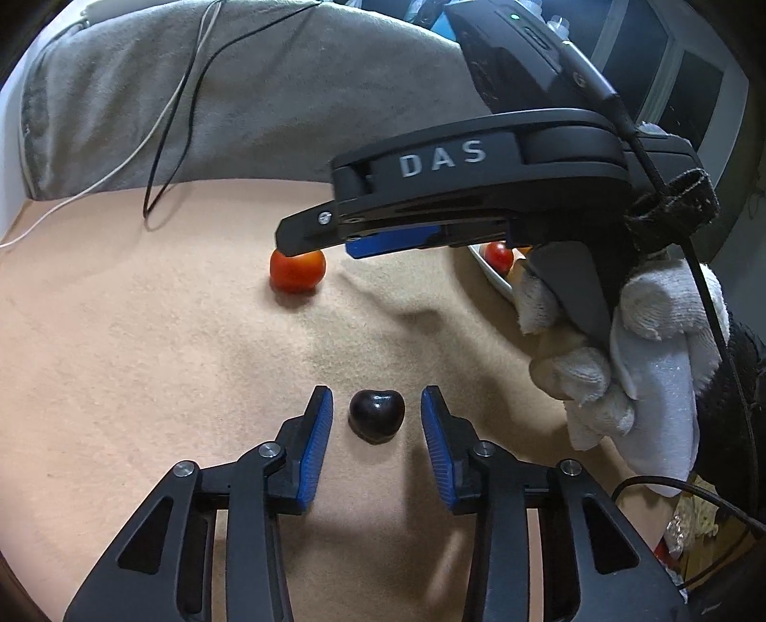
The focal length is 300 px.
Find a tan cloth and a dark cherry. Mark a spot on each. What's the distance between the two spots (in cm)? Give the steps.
Tan cloth: at (144, 358), depth ≈ 11.3 cm
Dark cherry: at (377, 416), depth ≈ 11.9 cm
Difference across the image ≈ 11.9 cm
Depth difference = 11.9 − 11.3 = 0.6 cm
Straight-line distance = √(difference across the image² + depth difference²) = √(11.9² + 0.6²) = 11.9 cm
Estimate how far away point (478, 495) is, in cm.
6.5
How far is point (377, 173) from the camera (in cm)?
7.0
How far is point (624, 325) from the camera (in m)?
0.071
